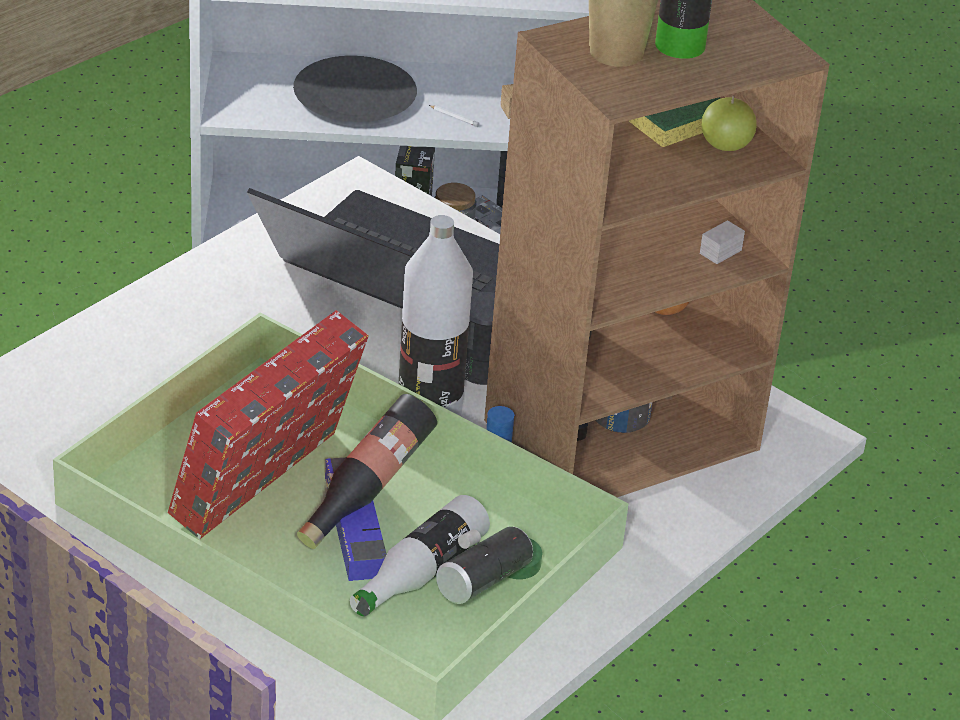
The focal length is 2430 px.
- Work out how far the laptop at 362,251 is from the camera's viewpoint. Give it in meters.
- 3.33 m
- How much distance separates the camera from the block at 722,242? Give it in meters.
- 3.04 m
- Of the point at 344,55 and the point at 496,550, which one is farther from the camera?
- The point at 344,55
